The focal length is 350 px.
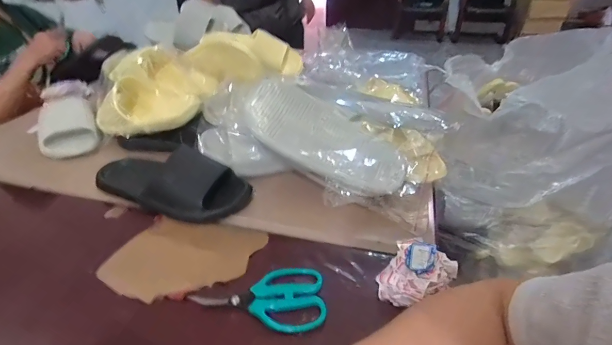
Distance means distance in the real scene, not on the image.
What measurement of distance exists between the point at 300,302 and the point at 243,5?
1.609 metres

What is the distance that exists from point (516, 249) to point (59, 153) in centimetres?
114.0

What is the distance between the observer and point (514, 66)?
1101 mm

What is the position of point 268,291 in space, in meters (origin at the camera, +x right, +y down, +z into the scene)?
(-0.045, 0.139, 0.406)

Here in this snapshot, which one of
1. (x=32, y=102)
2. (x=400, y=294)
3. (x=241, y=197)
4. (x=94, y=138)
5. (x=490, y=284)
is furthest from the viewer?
(x=32, y=102)

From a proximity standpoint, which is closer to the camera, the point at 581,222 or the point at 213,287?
the point at 213,287

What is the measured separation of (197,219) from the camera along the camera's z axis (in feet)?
1.721

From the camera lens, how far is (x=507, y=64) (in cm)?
109.4

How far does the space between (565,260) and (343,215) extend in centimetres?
85.2

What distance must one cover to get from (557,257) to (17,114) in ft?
5.122

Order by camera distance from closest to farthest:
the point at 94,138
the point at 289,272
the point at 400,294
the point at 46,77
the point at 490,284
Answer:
the point at 490,284 → the point at 400,294 → the point at 289,272 → the point at 94,138 → the point at 46,77

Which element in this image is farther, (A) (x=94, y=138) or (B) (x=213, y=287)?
(A) (x=94, y=138)

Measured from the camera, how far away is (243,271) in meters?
0.441

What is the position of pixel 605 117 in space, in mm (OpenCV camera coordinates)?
(687, -126, 793)

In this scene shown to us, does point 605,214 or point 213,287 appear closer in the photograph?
point 213,287

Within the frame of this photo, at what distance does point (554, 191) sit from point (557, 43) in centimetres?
44.7

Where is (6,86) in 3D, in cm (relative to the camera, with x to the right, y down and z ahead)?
(-79.8, -22.9, 91.9)

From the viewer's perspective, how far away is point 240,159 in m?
0.594

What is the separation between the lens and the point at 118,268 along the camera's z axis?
43.8 centimetres

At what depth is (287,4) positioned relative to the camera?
180.8cm

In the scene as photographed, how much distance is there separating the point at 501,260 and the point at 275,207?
0.776 metres

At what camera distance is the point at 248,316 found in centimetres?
38.7

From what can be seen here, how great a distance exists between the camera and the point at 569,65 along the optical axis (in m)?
1.070
